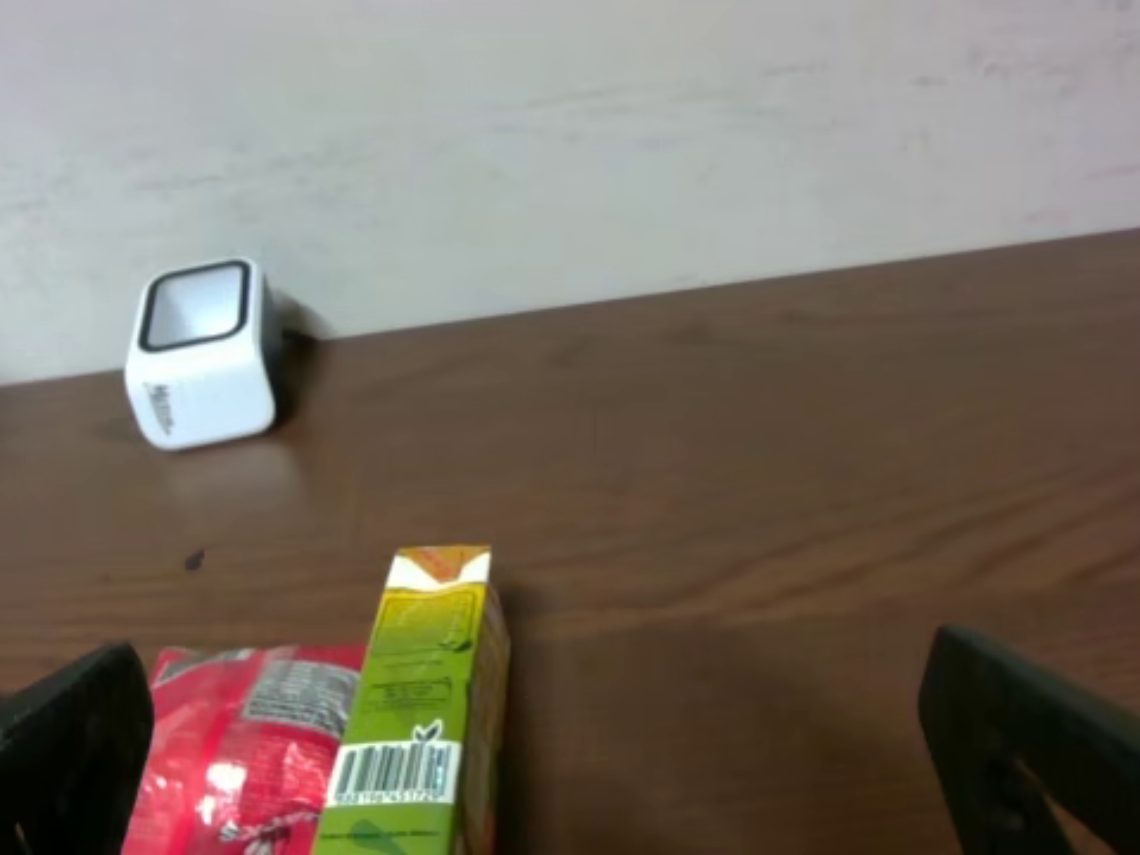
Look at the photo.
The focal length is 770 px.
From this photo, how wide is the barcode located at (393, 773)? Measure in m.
Approximately 0.016 meters.

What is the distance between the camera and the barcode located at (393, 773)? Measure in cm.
Somewhere near 21.5 centimeters.

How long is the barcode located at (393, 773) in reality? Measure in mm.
close to 34 millimeters

